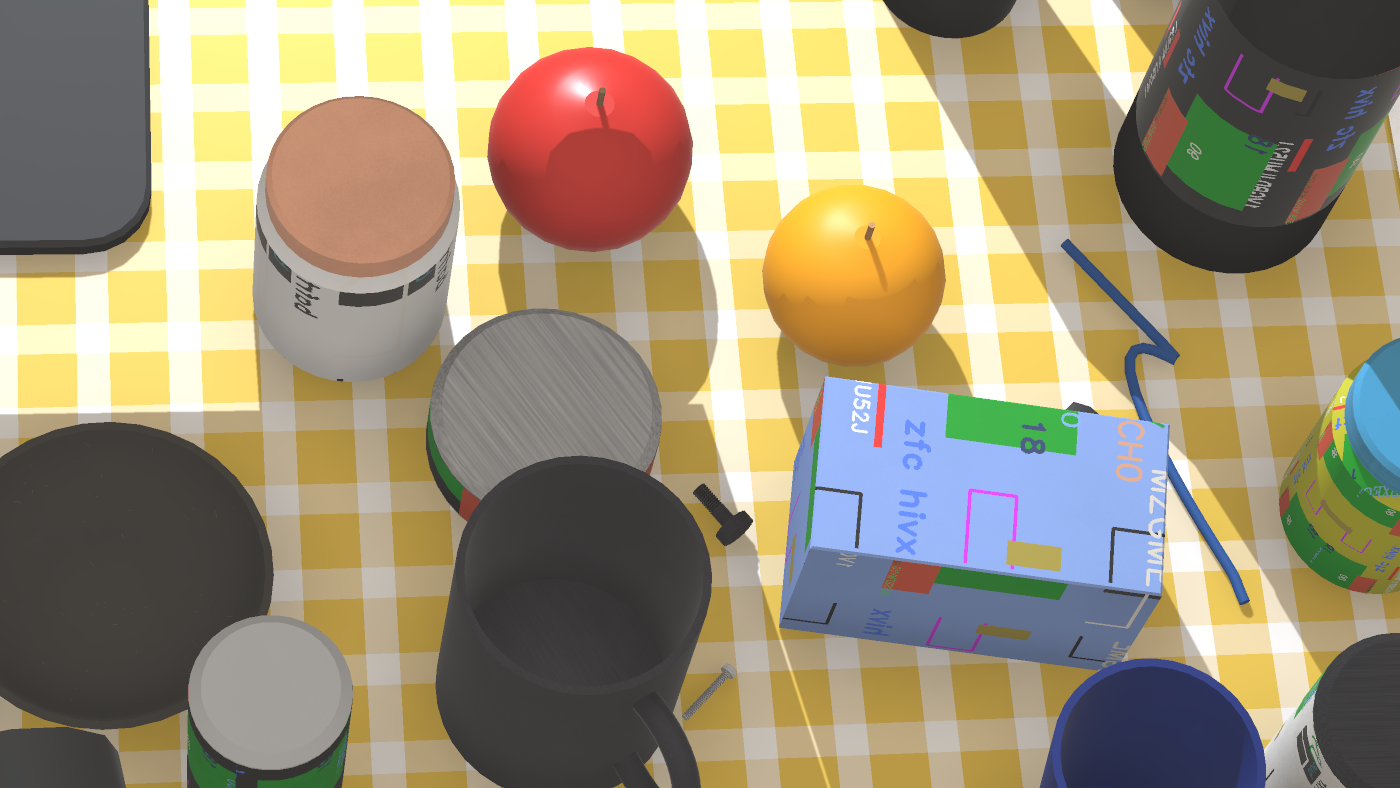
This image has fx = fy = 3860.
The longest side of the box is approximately 14 cm.
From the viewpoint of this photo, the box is 136 cm away.
